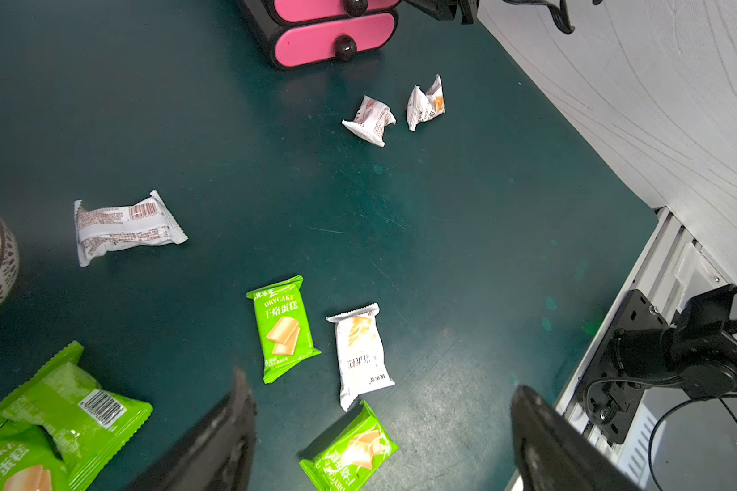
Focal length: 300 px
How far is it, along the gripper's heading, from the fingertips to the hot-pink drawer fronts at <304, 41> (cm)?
36 centimetres
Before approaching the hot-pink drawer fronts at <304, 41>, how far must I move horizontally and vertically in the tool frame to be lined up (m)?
0.10 metres left, 0.12 metres up
